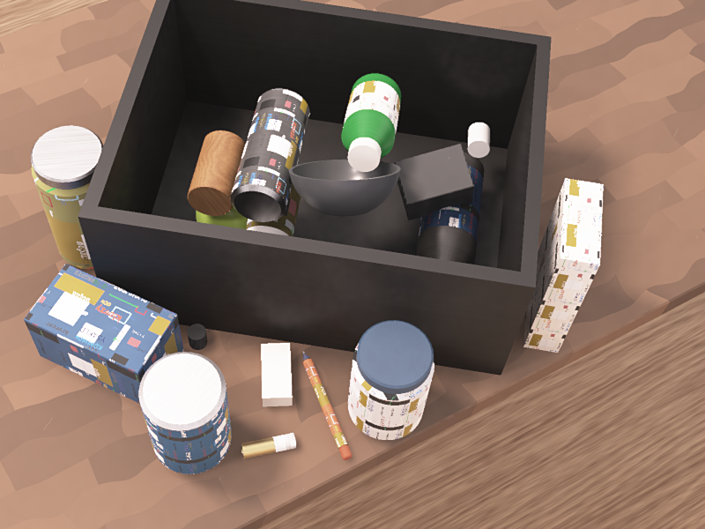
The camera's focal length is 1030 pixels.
Input: Depth to the block @ (276, 375), please. Use a full sentence.
Output: The block @ (276, 375) appears at a camera distance of 0.985 metres.
Input: Is the can @ (270, 155) out past 0.46 metres from the camera? True or false?
Output: True
Input: What is the depth value of the box @ (565, 264)? Use a full sentence.
Output: The camera is separated from the box @ (565, 264) by 0.904 metres.
Input: 0.8 metres: is the spot at pixel (428, 448) farther than that from the camera? True or false?
Output: True
Input: Given the bowl @ (344, 191) and the spot at pixel (328, 234), return the one closer to the camera. Use a full sentence.
Output: In the comparison between the bowl @ (344, 191) and the spot at pixel (328, 234), the closer to the camera is the bowl @ (344, 191).
